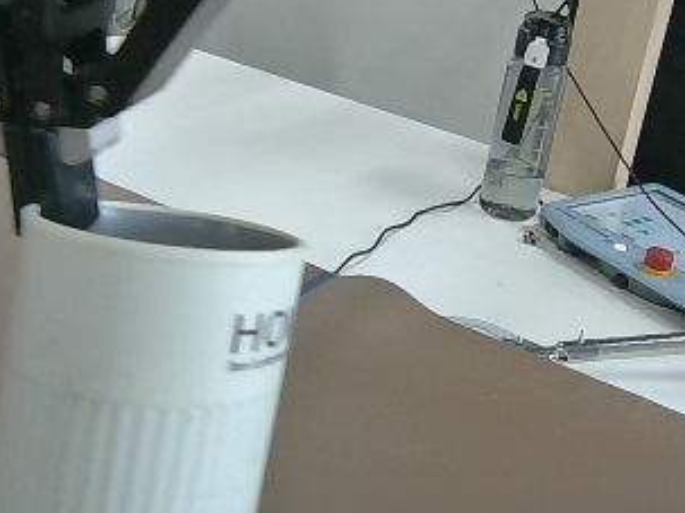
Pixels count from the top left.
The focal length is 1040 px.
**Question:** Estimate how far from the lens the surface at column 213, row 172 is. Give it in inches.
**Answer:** roughly 47.2 inches

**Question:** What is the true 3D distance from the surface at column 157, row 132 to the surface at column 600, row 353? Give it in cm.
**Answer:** roughly 63.2 centimetres

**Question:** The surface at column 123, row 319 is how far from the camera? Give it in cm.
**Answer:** roughly 28.3 centimetres

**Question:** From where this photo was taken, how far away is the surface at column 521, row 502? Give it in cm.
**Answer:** roughly 56.4 centimetres

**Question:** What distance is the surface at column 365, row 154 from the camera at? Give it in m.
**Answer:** roughly 1.335 metres

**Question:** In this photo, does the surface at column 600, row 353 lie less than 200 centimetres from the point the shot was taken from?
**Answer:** yes

